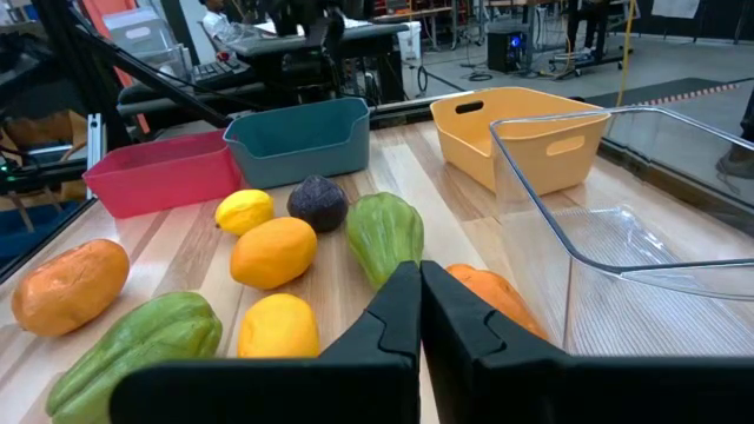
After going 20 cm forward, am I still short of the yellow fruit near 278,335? no
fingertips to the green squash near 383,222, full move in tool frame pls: left by 1.0 cm / down by 6.4 cm / forward by 21.0 cm
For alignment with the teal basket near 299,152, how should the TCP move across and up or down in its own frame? left by 12.2 cm / down by 4.5 cm
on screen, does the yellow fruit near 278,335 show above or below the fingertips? below
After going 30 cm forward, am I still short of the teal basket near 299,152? yes
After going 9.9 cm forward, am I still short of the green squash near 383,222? yes
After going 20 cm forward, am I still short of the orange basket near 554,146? yes
